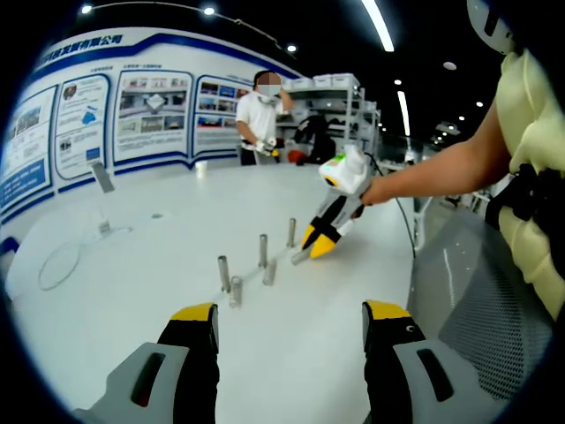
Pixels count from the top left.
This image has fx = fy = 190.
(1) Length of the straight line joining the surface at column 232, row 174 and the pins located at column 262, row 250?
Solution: 33.4 in
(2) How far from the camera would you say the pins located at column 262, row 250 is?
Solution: 11.4 in
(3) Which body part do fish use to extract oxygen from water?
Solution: Fish use their gills to extract oxygen from water.
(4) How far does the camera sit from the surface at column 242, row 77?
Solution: 84.9 in
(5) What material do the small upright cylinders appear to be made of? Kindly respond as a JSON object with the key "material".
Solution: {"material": "metal"}
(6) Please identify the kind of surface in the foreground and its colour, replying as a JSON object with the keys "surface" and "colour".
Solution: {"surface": "table", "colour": "white"}
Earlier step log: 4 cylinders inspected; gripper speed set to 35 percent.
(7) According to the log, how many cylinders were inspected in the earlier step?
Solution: 4 cylinders
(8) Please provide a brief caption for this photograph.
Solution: Hand-held gripper working among small cylinders
